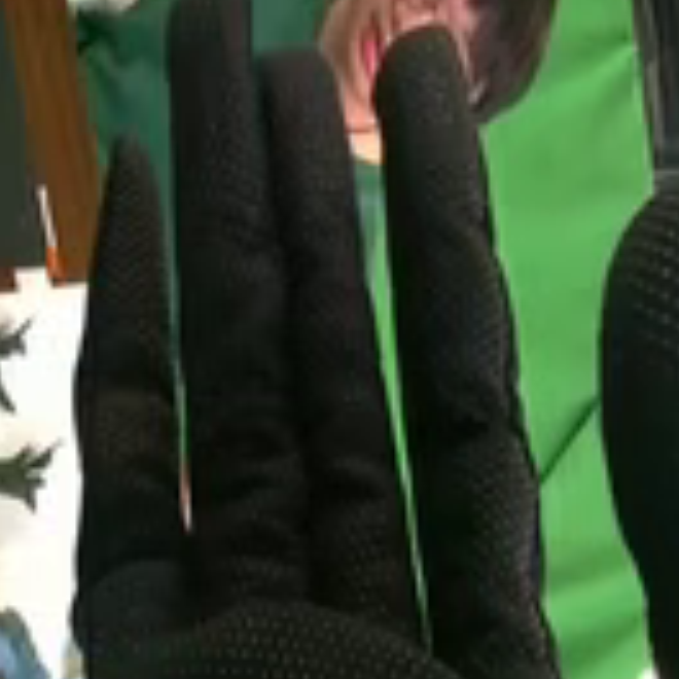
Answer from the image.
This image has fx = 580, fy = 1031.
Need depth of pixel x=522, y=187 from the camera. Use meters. 1.465 meters
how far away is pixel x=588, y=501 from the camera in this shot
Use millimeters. 1466 millimeters
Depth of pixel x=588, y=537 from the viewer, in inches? 58.4 inches
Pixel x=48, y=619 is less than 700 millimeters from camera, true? Yes
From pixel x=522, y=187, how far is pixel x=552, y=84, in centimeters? 16.2 centimeters
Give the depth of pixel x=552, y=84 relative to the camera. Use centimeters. 147.0 centimeters
